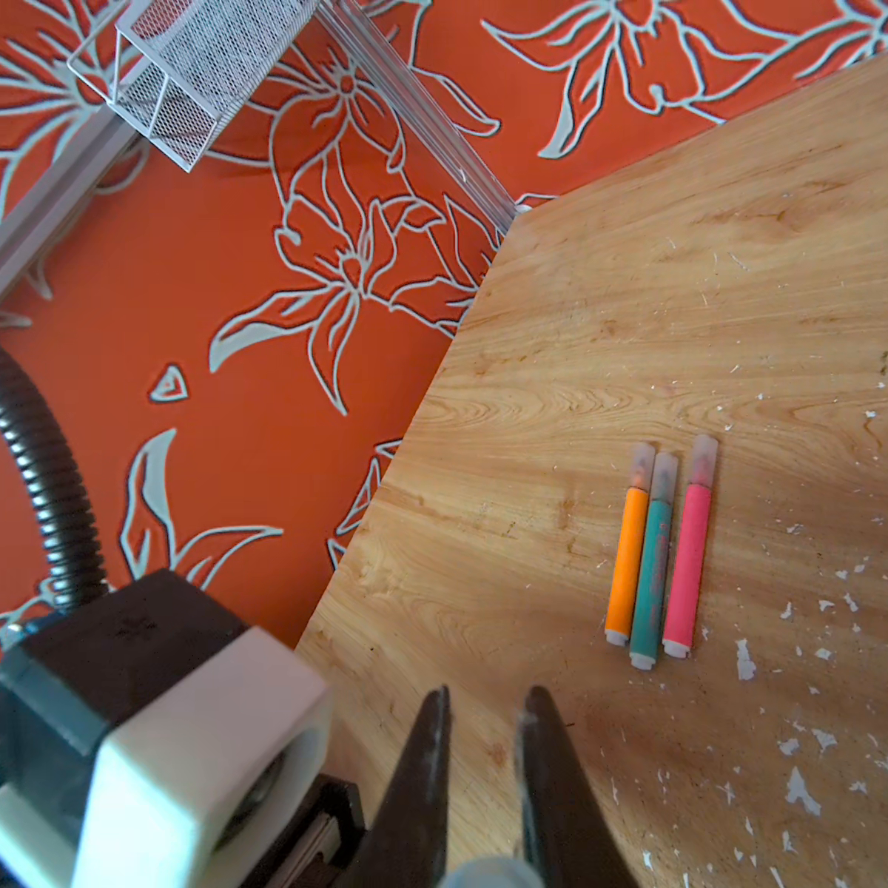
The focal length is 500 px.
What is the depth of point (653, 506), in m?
0.337
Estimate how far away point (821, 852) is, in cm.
21.1
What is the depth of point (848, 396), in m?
0.297
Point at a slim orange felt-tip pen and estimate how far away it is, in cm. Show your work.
Pixel: (634, 510)
Edges: (615, 644), (645, 444)
Apparent span = √((645 − 615)² + (644 − 444)²) = 202 px
True span ≈ 13.5 cm
Distance = focal length × true span ÷ apparent span = 500 × 13.5 ÷ 202 = 33.4 cm
